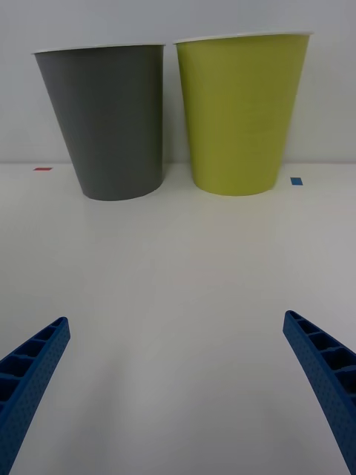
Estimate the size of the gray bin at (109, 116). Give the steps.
Actual size ≈ 22.9 cm
Edge pixels: (98, 46), (106, 200)
Size in pixels = √((106 - 98)² + (200 - 46)²) = 154 px
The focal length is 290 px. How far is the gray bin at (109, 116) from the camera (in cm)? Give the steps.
Depth = focal length · actual size / size in pixels = 290 · 22.9 / 154 = 43.1 cm
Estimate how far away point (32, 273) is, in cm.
35.0
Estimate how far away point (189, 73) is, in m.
0.424
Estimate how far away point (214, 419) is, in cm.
19.9
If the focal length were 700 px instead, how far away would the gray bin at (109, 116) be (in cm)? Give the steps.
Depth = focal length · actual size / size in pixels = 700 · 22.9 / 154 = 104.1 cm
